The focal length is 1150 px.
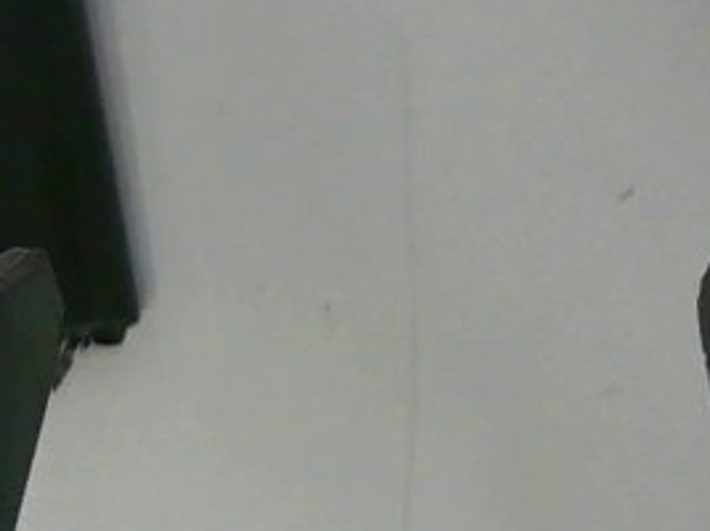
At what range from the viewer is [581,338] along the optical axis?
1.176 ft

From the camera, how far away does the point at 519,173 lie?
14.47 inches

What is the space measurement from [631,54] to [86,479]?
241 mm

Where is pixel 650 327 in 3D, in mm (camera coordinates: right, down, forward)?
(90, 19, 351)

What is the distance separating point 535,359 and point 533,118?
77 millimetres

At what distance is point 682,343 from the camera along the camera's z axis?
347 mm

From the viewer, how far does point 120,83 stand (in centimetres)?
42.3

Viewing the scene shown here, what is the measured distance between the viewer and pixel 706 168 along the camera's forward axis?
34.6 cm

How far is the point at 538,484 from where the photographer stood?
362 mm

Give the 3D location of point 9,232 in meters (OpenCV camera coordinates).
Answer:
(-0.124, -0.013, 0.415)

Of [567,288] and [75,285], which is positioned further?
[75,285]

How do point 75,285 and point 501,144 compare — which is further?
point 75,285

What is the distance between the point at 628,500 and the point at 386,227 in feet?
0.377

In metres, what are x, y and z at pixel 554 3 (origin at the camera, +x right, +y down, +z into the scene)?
(0.065, -0.085, 0.365)

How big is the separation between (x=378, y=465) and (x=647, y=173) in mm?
128

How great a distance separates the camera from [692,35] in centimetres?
34.9

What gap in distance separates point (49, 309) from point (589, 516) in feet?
0.808

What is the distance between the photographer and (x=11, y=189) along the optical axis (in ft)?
1.365

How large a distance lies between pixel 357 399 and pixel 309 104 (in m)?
0.102

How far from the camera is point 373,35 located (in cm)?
38.8
